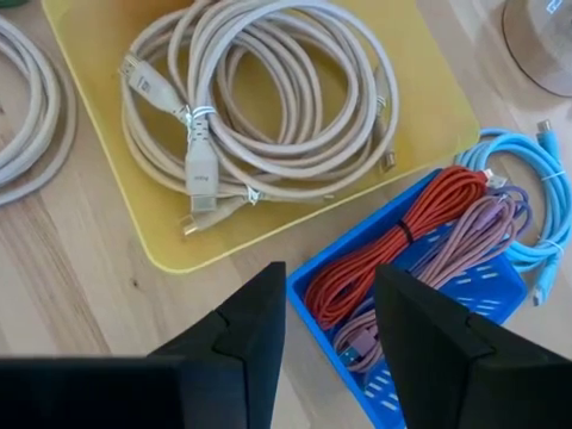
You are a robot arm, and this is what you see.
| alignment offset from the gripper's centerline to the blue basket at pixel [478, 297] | right: 13 cm; down: 11 cm |
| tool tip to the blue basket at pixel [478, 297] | 24 cm |
